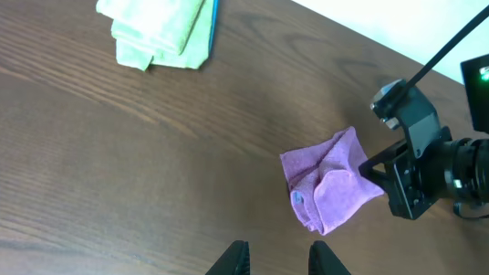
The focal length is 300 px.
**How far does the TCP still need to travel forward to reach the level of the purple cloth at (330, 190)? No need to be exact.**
12in

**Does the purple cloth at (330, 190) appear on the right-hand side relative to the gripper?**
yes

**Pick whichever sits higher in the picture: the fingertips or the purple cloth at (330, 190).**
the purple cloth at (330, 190)

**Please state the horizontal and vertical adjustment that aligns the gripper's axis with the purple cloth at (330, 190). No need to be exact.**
3in right / 7in down

